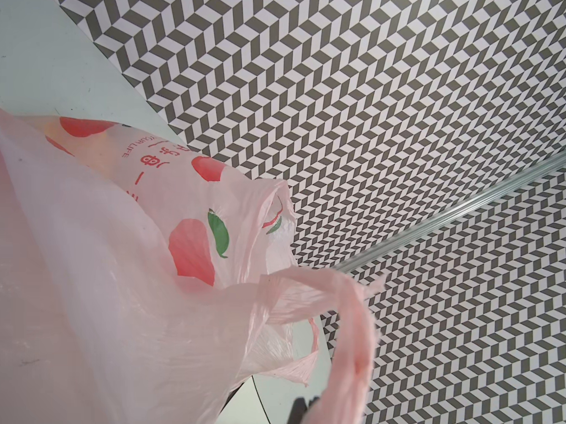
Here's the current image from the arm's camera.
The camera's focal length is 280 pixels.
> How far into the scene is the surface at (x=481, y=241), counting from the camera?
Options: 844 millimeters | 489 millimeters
844 millimeters
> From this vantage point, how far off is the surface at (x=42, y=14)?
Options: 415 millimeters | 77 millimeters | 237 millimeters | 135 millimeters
415 millimeters
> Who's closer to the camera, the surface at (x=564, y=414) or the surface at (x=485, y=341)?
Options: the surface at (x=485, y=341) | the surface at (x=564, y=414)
the surface at (x=564, y=414)
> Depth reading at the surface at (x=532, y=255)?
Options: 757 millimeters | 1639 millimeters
757 millimeters
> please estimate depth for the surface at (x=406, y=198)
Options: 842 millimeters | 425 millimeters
842 millimeters
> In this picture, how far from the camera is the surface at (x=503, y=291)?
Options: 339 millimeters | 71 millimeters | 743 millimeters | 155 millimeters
743 millimeters
